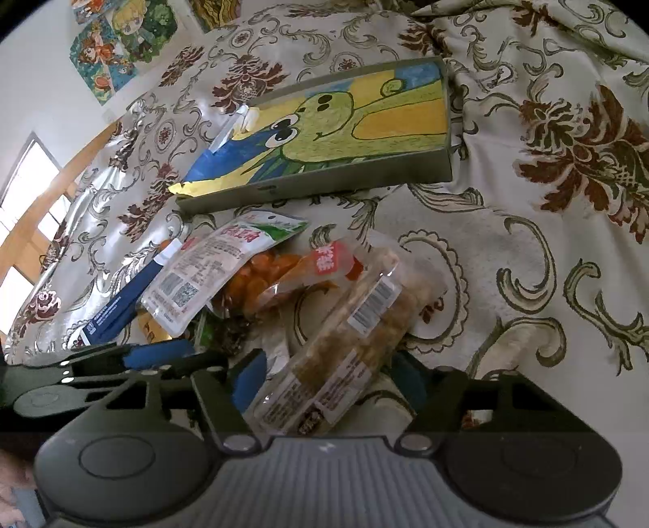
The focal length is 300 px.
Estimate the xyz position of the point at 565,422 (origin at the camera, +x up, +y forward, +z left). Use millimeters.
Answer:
(-35, 50, -58)

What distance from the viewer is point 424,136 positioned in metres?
0.275

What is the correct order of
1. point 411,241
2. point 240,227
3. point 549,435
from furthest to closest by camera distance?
point 240,227, point 411,241, point 549,435

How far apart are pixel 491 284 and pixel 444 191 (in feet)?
0.247

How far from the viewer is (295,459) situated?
5.1 centimetres

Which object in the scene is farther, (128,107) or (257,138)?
(128,107)

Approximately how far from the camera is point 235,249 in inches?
9.58

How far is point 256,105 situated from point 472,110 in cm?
38.1

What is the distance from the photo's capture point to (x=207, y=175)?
1.319 feet

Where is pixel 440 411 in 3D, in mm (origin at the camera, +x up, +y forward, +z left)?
(-32, 66, -28)

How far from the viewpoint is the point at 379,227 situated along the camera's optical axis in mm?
214

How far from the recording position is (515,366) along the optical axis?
5.27 inches

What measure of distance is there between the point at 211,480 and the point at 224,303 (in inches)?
7.62

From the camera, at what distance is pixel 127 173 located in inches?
21.30

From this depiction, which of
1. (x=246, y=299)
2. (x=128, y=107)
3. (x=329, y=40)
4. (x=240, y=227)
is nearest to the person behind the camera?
(x=246, y=299)

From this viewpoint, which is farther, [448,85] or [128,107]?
[128,107]

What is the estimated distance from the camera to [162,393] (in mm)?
72

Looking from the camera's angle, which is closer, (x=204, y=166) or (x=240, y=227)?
(x=240, y=227)

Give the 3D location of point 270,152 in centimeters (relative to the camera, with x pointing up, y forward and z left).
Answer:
(18.1, 38.9, 8.1)

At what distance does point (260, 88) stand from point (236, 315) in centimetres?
47.0

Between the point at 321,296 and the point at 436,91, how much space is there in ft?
1.006

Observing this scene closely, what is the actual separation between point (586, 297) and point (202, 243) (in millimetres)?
310

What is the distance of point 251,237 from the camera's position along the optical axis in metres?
0.250
